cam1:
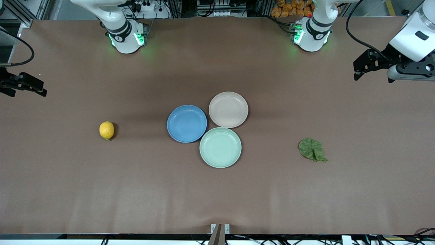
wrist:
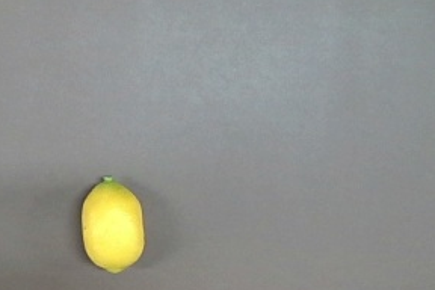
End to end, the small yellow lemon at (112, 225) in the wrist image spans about 93 mm.
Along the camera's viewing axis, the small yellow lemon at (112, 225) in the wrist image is 549 mm out.
